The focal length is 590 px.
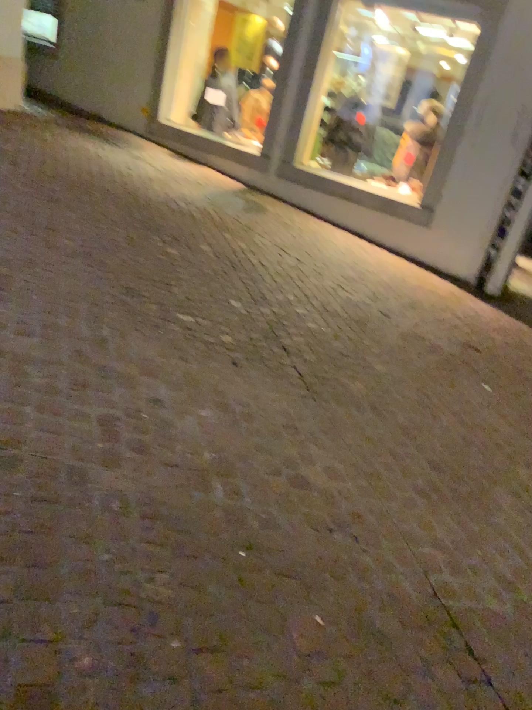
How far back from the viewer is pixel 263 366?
315cm

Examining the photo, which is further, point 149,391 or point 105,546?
point 149,391

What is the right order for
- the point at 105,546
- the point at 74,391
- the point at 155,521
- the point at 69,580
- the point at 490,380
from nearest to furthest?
the point at 69,580, the point at 105,546, the point at 155,521, the point at 74,391, the point at 490,380

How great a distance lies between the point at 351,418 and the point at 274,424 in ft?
1.75

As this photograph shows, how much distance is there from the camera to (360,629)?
5.71ft

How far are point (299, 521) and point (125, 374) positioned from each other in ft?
3.28

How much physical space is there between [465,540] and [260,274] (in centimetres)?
277

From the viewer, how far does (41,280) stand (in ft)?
10.2

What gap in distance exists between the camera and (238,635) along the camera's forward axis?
5.14 feet

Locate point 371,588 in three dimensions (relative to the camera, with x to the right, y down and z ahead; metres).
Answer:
(0.35, 0.78, 1.91)

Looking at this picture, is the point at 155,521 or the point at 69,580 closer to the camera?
the point at 69,580

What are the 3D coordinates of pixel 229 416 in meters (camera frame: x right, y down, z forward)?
(-0.15, 0.30, 2.55)

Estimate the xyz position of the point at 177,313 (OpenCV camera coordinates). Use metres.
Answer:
(-0.50, -0.19, 3.37)

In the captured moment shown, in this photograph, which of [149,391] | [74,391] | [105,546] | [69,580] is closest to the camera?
[69,580]

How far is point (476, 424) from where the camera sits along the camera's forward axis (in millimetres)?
3496

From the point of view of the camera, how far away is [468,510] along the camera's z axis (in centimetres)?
259

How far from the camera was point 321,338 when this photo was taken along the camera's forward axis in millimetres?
3848

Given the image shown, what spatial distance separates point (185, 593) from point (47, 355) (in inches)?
50.2

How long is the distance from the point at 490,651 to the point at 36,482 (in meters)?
1.53

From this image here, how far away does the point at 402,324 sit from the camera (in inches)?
187

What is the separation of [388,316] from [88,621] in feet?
12.4

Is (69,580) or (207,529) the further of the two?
(207,529)

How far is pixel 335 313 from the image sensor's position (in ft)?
14.4
